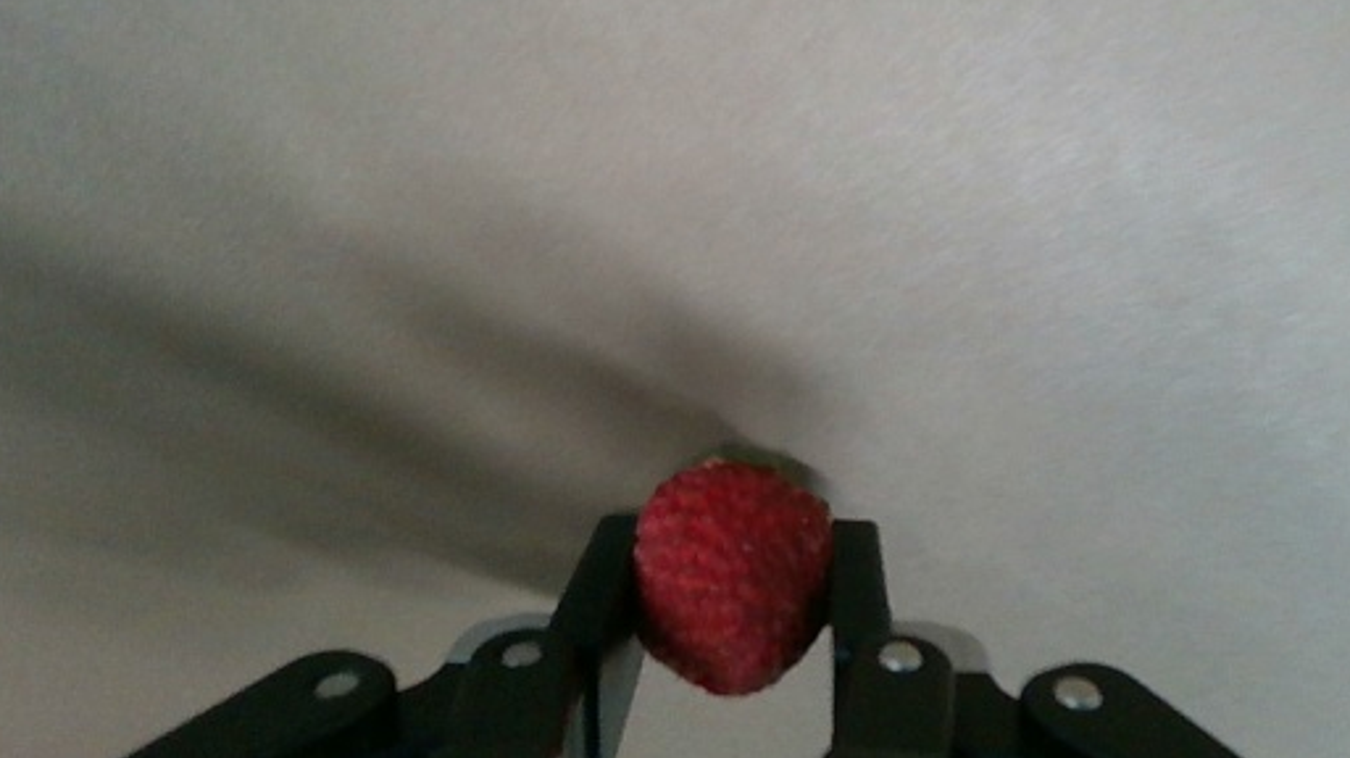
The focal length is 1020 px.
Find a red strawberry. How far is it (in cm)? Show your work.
Location: (730, 538)
Edge pixels: (715, 690), (744, 463)
Apparent size = √((744 − 715)² + (690 − 463)²) = 229 px
Actual size ≈ 3.1 cm
Distance = focal length × actual size / apparent size = 1020 × 3.1 / 229 = 13.8 cm
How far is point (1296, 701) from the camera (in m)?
0.19
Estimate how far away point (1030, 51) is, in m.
0.15
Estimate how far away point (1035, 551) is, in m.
0.17
